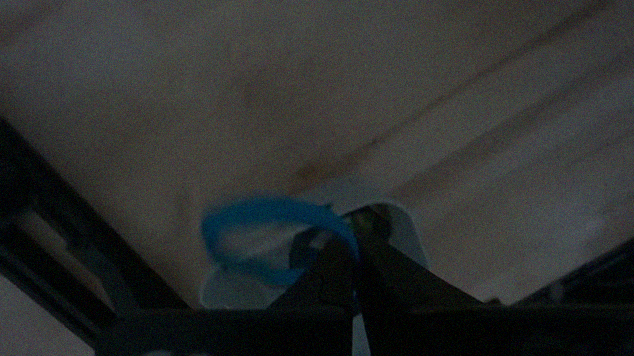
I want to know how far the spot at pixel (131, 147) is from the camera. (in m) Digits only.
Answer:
0.236
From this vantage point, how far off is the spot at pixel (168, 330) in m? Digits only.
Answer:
0.035
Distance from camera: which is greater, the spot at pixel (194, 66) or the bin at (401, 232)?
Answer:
bin at (401, 232)
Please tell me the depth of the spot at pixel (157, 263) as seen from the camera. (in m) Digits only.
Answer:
0.267
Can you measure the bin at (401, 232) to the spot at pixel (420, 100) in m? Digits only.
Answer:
0.109
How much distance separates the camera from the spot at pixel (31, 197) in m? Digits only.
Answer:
0.214
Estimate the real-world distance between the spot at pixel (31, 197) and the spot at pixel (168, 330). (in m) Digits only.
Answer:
0.253
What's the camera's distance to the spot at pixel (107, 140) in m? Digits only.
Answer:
0.233
